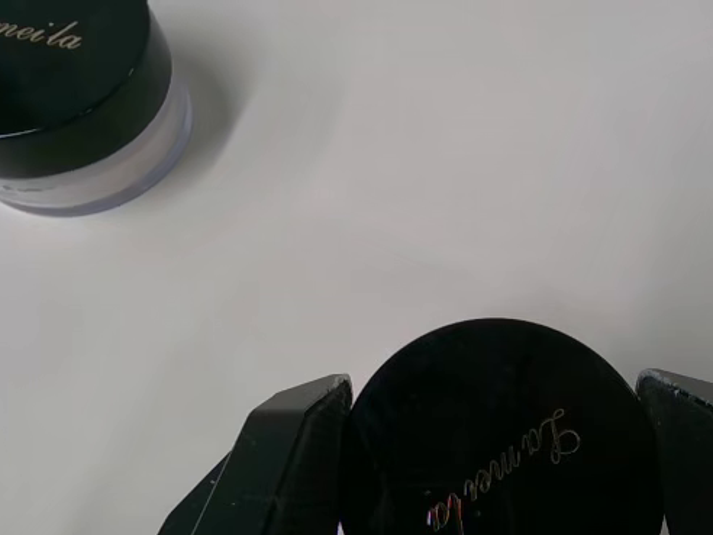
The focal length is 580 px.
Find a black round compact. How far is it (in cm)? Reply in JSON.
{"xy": [503, 499], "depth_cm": 7.8}
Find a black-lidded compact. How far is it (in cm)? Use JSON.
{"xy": [87, 112], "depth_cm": 11.5}
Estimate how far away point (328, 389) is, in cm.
8.3
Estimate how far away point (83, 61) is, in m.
0.118
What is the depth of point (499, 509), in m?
0.078
